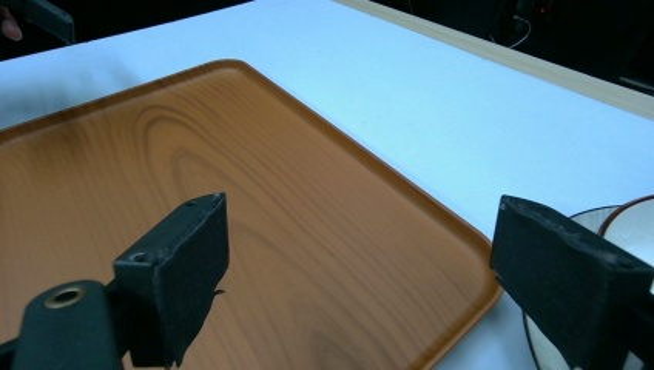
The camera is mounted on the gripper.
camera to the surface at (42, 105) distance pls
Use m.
0.369 meters
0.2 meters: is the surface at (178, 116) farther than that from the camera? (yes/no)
yes
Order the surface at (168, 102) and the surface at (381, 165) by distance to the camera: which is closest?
the surface at (381, 165)
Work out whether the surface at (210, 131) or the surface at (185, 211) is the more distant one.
the surface at (210, 131)
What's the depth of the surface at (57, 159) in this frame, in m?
0.300 meters
